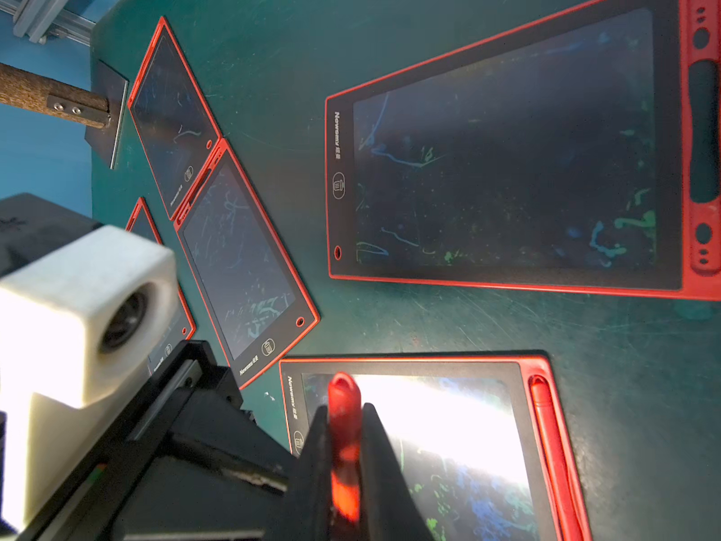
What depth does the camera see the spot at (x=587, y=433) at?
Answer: 18.1 centimetres.
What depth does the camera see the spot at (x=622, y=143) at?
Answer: 16.4 centimetres.
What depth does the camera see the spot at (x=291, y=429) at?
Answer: 29.5 centimetres.
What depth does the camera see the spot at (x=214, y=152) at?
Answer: 33.5 centimetres.
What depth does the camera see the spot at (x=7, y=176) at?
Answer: 46.5 centimetres.
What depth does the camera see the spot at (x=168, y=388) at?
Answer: 12.7 centimetres.
